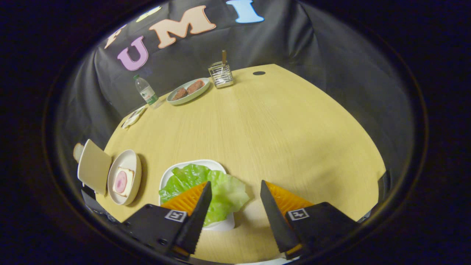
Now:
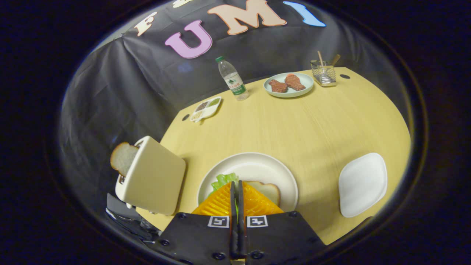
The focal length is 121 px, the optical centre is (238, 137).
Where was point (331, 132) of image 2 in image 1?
[185, 134]
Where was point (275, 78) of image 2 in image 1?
[184, 86]
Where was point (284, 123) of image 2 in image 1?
[161, 128]
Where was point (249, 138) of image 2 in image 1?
[140, 140]
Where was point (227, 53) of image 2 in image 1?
[158, 64]
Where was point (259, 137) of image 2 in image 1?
[144, 139]
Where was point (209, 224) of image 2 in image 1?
on the gripper
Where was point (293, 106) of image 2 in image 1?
[176, 112]
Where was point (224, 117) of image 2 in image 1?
[138, 124]
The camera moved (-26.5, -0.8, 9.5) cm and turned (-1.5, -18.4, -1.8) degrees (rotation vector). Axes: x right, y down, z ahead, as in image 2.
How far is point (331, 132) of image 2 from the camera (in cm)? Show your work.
In image 1: (185, 134)
Lens distortion: too large to triangulate
Depth ≈ 23.1 cm
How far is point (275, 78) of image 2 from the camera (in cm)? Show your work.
In image 1: (184, 86)
Lens distortion: too large to triangulate
Depth ≈ 49.6 cm
